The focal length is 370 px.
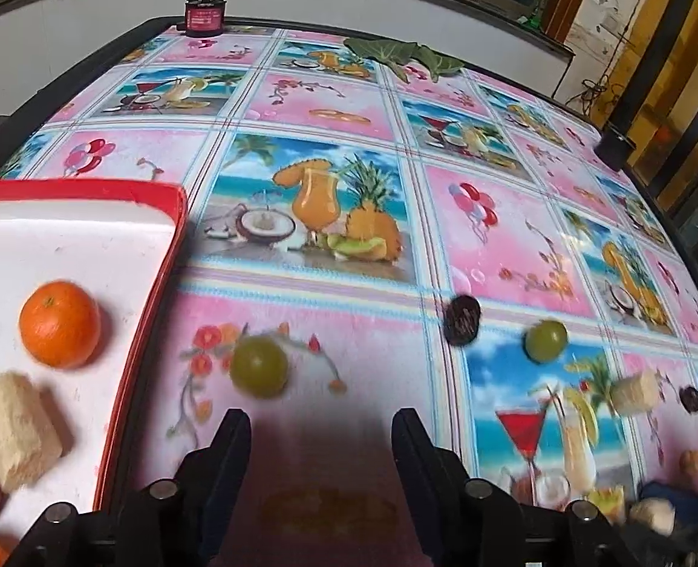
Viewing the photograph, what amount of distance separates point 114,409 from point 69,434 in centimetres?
4.0

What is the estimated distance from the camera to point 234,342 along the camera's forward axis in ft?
0.513

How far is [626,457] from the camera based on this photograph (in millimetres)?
165

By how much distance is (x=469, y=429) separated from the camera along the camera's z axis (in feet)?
0.512

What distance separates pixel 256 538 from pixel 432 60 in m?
0.573

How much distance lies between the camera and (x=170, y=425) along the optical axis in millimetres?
127

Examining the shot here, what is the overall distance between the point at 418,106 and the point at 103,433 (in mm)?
402

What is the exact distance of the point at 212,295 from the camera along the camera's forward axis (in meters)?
0.169

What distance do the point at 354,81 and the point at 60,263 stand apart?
0.352 metres

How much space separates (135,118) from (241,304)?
216 millimetres

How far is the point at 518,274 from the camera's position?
23.3cm

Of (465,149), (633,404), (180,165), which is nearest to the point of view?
(633,404)

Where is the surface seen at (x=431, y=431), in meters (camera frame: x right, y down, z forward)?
(0.037, 0.064, 0.152)

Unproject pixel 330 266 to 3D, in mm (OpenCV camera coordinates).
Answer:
(-10, -9, 197)

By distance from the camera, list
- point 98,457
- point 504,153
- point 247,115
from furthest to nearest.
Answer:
point 504,153, point 247,115, point 98,457

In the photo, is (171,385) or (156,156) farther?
(156,156)

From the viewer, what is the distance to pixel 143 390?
132mm

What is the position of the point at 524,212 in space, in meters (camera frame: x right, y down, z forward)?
(0.147, -0.062, 0.286)

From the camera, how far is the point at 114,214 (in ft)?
0.569

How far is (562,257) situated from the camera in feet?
0.864

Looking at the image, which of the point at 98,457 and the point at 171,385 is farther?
the point at 171,385

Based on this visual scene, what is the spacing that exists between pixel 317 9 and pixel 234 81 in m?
0.984

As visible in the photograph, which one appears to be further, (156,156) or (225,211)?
(156,156)
